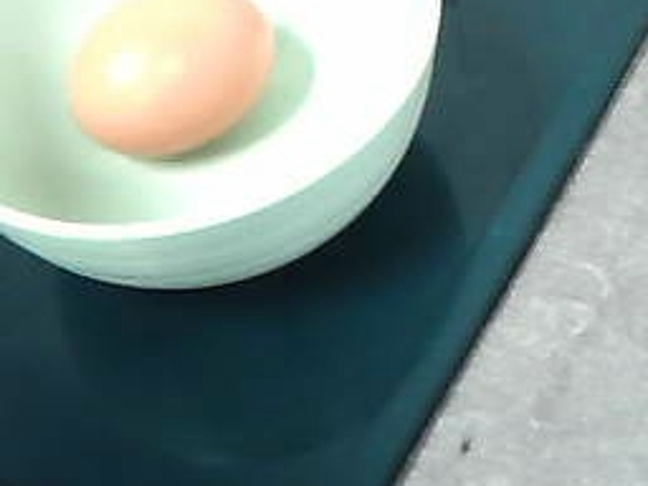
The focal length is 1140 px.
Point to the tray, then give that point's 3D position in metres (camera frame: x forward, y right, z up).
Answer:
(229, 396), at (0.292, -0.024, -0.039)

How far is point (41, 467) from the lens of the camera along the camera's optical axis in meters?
0.289

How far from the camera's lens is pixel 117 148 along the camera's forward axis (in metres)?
0.312

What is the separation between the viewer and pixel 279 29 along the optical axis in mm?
333

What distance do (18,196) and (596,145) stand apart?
6.17 inches

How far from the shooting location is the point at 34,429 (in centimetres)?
29.6

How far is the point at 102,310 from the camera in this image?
315 mm

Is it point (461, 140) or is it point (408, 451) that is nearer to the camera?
point (408, 451)

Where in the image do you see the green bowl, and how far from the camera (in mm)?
(203,229), 254 mm

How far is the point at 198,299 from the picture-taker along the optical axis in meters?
0.312

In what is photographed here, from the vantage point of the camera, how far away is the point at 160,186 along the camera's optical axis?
1.070ft

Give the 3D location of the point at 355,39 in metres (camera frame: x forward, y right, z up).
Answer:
(0.316, 0.009, 0.055)

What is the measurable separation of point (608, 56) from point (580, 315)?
3.34 inches

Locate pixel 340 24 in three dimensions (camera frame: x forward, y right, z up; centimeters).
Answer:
(32.1, 0.5, 6.0)

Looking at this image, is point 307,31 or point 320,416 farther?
point 307,31

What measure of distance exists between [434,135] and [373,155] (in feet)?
0.228

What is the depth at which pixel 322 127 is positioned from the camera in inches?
12.75

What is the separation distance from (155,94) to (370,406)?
0.097m

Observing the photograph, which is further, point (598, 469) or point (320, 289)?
point (320, 289)
